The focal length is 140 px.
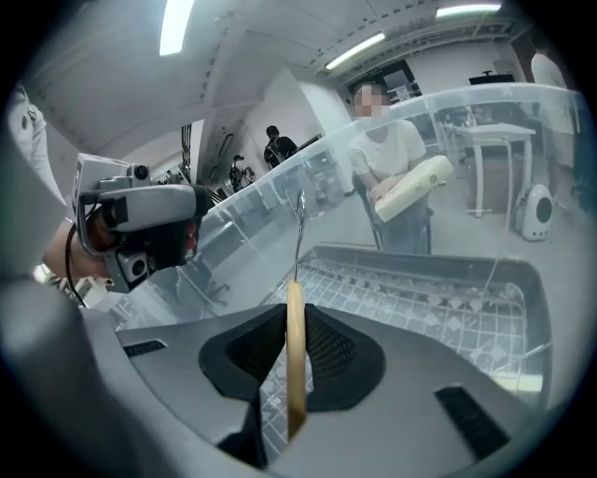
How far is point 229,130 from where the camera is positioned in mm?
2730

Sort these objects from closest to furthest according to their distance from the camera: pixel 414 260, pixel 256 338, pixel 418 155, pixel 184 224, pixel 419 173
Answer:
pixel 256 338 < pixel 184 224 < pixel 414 260 < pixel 419 173 < pixel 418 155

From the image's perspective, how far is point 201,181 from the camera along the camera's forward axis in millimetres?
4227

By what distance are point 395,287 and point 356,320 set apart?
25.4 cm

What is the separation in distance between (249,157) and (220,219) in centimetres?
379.1

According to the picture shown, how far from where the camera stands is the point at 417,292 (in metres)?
0.215

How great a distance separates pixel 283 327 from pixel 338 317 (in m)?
0.042

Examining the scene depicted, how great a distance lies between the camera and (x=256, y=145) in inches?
115.31

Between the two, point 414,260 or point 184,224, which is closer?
point 184,224

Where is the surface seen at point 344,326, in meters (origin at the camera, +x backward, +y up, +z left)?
(-0.070, -0.053, -0.025)

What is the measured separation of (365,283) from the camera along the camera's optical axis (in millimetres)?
303

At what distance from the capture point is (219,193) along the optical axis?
321.9 centimetres

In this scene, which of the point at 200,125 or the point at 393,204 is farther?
the point at 200,125

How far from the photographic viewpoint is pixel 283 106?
199.9 centimetres

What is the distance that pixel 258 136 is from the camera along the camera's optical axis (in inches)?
107.11

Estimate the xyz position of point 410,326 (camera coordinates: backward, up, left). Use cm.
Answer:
(-17.5, -15.7, -18.7)

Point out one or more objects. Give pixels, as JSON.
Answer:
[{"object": "hanger", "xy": [295, 365]}]

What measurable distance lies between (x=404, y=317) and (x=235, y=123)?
409.9 centimetres
